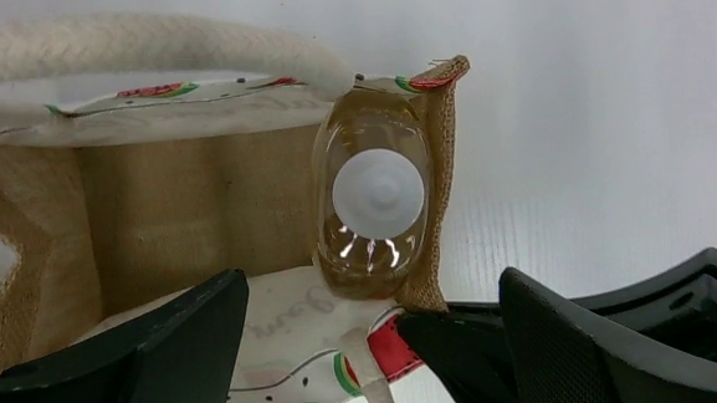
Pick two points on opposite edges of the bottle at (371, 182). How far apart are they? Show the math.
Actual span: about 8.1 cm
Opposite edges: (371, 91), (371, 297)
Span in pixels = 297 - 91 = 206 px
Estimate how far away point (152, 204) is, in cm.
31.9
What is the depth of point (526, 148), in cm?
34.7
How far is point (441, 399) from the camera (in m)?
0.35
